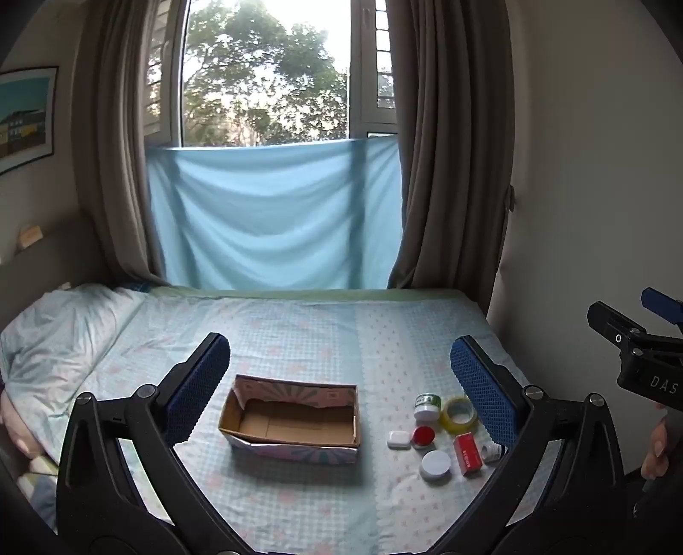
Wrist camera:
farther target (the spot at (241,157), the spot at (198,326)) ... the spot at (241,157)
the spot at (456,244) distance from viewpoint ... 42 inches
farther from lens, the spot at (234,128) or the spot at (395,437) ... the spot at (234,128)
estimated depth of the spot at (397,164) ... 44 inches
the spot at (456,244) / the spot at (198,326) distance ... 44 inches
